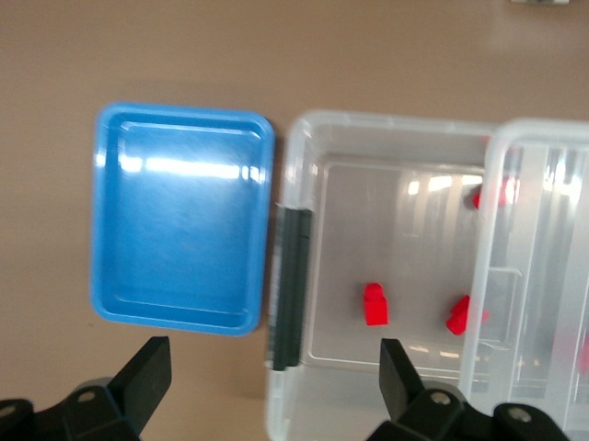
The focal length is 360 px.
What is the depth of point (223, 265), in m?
0.556
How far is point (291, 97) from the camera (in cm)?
52.4
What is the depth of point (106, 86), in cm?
53.7
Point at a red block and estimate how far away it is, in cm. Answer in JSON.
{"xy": [375, 300], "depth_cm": 51.2}
